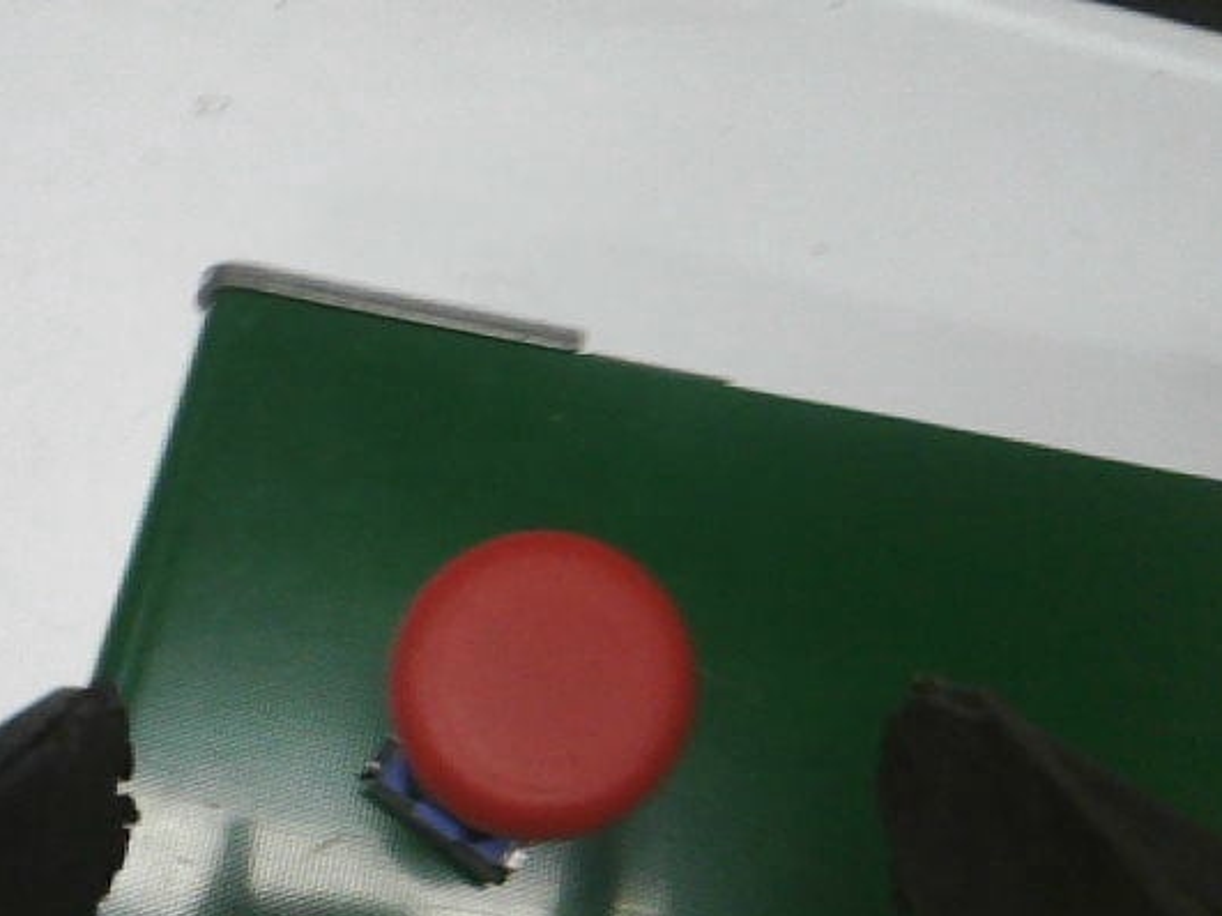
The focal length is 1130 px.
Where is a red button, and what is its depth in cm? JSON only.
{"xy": [544, 657], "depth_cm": 14.1}
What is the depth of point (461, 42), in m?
0.338
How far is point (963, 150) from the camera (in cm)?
34.6
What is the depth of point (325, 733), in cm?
20.2
